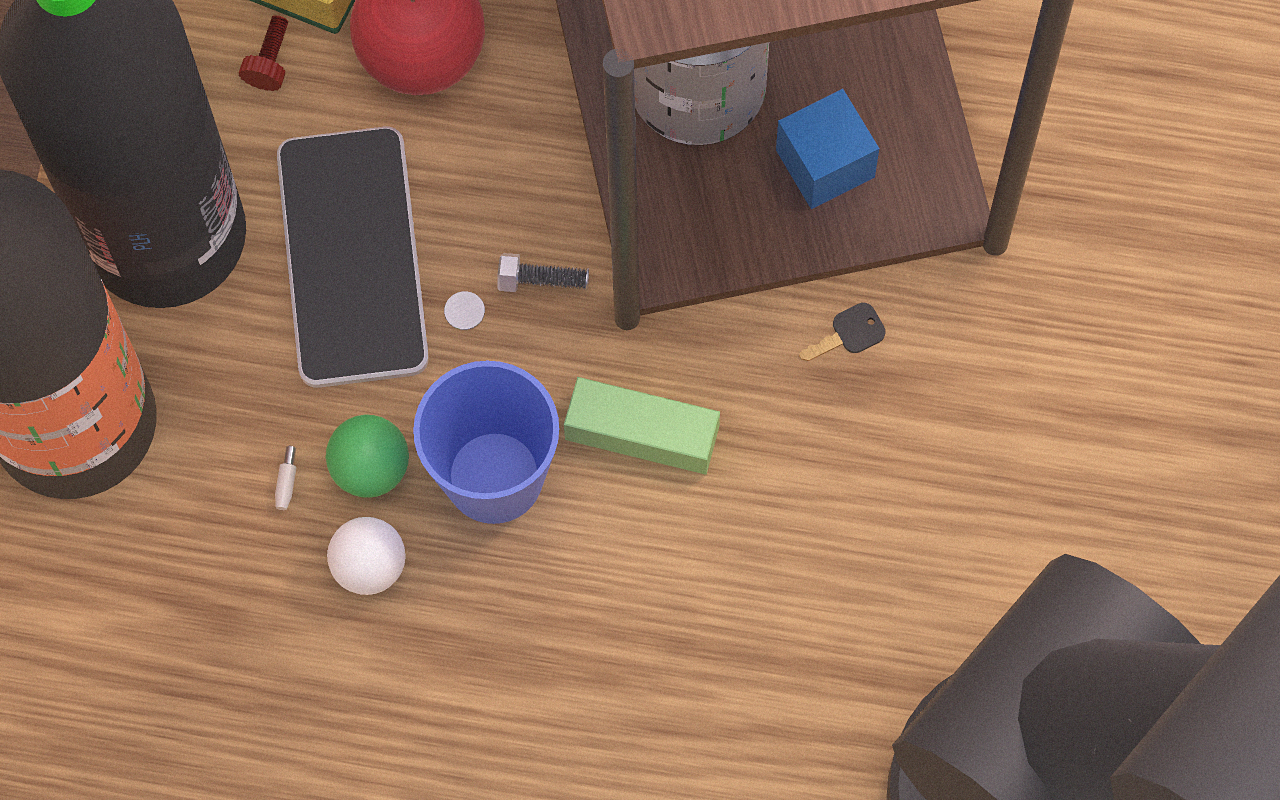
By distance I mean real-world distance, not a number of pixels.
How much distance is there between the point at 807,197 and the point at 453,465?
237mm

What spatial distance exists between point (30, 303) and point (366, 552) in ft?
0.829

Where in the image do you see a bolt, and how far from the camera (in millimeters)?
(536, 274), 1701 millimeters

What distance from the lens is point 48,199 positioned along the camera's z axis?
1469 mm

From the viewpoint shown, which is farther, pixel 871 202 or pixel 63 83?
pixel 871 202

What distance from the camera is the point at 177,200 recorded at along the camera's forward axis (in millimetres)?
1593

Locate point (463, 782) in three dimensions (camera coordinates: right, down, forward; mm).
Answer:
(-89, 193, 1626)

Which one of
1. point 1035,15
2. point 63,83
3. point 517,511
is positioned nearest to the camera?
point 63,83

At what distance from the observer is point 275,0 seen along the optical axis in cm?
175.2

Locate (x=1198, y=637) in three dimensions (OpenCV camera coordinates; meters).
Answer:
(0.286, 0.122, 1.648)

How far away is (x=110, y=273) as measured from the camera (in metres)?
1.677

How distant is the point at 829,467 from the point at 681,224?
154mm

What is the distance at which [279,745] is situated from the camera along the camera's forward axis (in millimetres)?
1633

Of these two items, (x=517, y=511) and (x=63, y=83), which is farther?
(x=517, y=511)

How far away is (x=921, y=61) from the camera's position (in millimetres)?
1743

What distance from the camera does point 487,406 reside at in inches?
65.11

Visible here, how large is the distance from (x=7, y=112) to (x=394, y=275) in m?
0.938

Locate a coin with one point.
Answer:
(464,310)

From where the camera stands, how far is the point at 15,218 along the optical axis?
1433 mm
